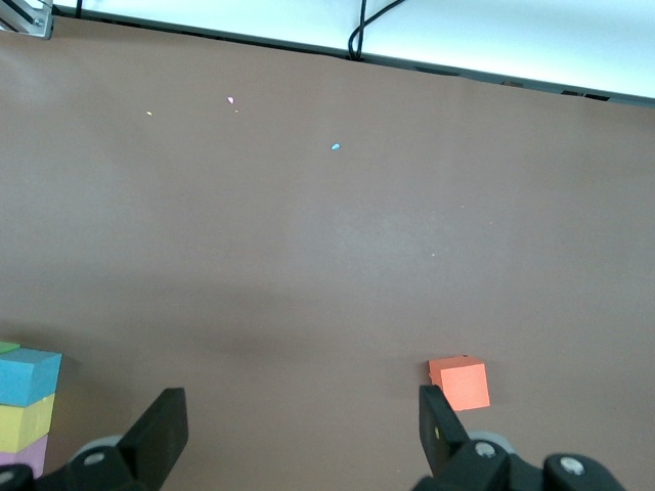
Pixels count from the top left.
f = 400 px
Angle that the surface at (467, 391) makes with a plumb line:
88°
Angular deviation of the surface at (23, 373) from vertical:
75°
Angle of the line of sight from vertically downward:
2°
